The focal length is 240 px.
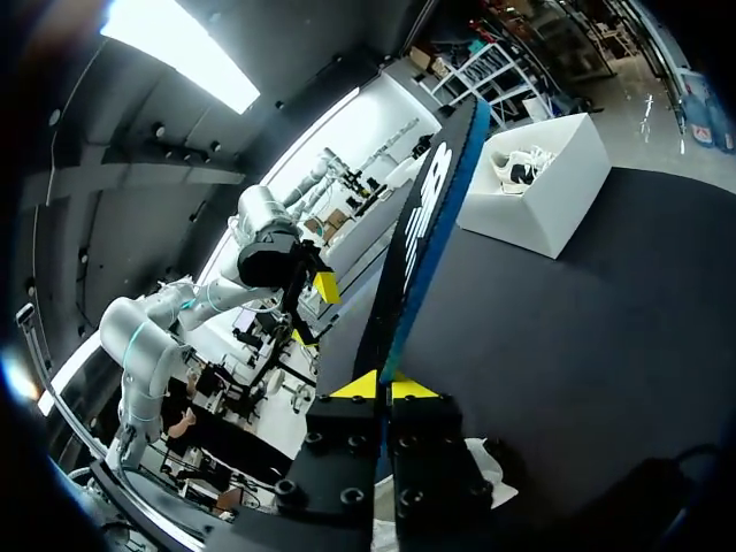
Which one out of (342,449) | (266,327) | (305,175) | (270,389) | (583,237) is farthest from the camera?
(270,389)

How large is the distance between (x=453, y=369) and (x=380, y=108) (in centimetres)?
505.6

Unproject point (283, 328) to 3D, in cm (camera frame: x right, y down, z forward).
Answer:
(-96.1, 42.7, 211.0)

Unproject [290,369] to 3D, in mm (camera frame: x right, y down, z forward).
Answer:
(-737, 673, 1689)

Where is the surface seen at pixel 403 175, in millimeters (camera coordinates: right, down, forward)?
(172, -1047, 2181)

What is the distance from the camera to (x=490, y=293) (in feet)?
1.399

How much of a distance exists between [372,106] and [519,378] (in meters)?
5.146

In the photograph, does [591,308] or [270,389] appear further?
[270,389]

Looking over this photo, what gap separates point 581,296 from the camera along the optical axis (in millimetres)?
265

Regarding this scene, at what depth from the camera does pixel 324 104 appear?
141.26 inches

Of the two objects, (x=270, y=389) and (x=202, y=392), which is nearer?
(x=270, y=389)

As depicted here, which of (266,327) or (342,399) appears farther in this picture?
(266,327)

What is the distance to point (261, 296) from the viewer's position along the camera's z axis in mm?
551

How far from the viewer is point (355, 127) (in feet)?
13.145

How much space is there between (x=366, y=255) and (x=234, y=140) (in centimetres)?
389.9

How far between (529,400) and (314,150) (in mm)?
4980

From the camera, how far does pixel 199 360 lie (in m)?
4.667

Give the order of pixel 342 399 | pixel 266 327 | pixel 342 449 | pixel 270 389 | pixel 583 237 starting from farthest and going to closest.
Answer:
pixel 270 389 → pixel 266 327 → pixel 583 237 → pixel 342 399 → pixel 342 449

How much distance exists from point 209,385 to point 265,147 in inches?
184.58

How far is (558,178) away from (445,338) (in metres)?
0.353

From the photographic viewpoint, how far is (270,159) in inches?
151.13

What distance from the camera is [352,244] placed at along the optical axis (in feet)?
6.253

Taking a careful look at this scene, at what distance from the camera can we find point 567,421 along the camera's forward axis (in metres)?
0.180
